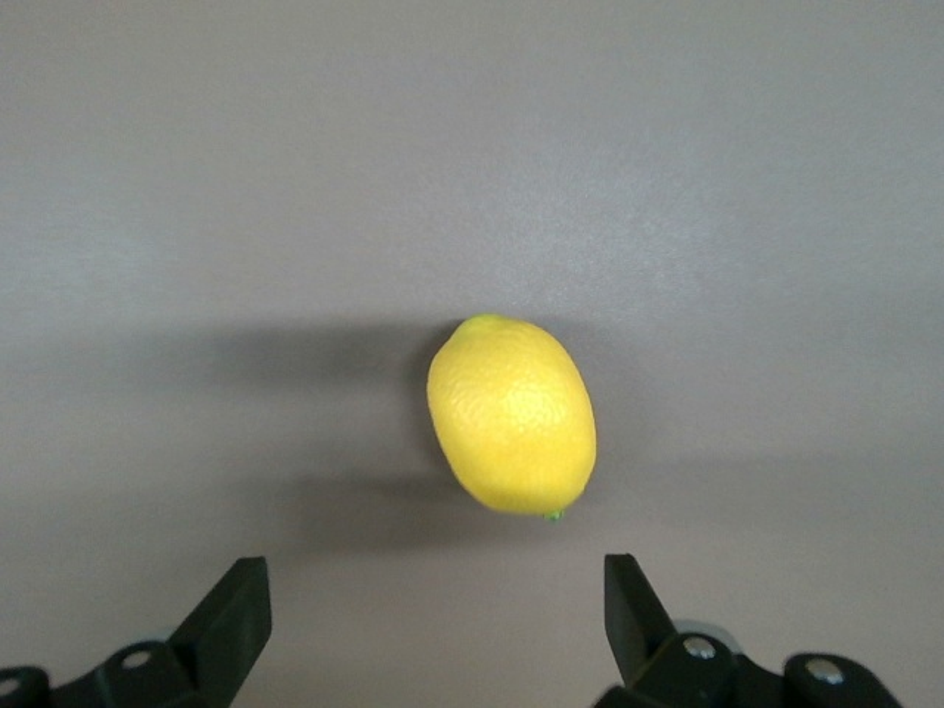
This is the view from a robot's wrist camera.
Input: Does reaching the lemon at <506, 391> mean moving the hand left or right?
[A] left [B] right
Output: [B]
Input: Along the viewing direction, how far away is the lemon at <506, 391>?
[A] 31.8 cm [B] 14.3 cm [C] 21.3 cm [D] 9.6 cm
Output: [C]
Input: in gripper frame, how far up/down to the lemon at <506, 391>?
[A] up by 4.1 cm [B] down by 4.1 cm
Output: [A]
